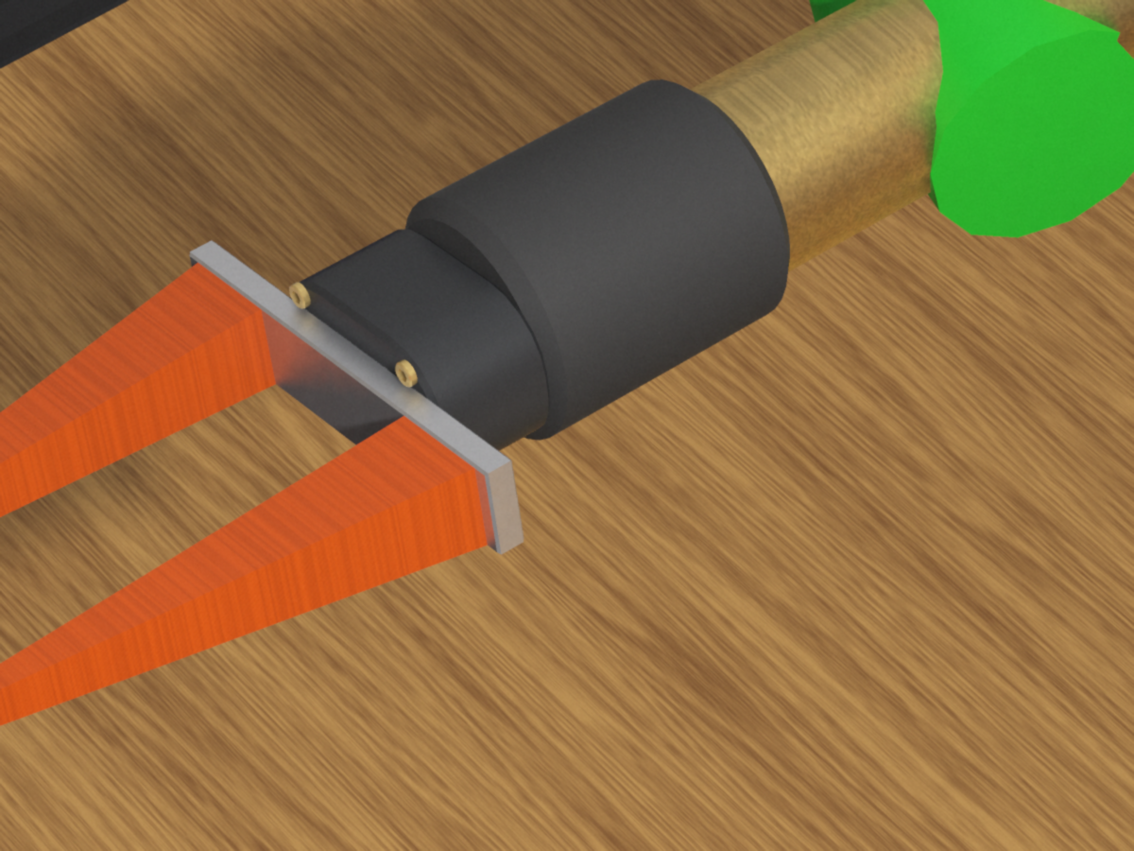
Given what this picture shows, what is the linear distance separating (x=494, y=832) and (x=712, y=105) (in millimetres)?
364

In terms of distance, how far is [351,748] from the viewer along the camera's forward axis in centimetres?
117.1

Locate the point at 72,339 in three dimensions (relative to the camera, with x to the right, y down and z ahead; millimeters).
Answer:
(-143, -25, 1272)

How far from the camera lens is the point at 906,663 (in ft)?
3.89

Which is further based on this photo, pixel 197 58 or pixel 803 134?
pixel 197 58

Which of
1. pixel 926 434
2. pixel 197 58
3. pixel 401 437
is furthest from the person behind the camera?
pixel 197 58

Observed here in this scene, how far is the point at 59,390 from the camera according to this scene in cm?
81.2

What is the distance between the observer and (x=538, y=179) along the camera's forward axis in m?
0.81

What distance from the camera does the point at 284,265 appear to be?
129.0 cm

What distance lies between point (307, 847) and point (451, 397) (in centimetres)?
37.5

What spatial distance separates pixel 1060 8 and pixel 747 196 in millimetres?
76

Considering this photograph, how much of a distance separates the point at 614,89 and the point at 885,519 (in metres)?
0.19

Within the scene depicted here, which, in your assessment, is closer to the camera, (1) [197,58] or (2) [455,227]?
(2) [455,227]

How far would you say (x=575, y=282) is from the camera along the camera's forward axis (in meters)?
0.81

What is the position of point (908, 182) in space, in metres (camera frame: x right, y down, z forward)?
(0.066, -0.047, 0.852)

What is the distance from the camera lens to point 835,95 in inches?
33.11

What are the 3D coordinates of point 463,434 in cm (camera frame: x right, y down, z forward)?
(-1.8, 0.2, 78.3)

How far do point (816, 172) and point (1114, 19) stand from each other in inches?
2.58

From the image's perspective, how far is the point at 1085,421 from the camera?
1.24 metres

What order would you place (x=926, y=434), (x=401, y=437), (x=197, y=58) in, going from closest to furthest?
1. (x=401, y=437)
2. (x=926, y=434)
3. (x=197, y=58)

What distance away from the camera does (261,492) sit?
1.23 metres

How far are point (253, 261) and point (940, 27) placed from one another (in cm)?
46.9
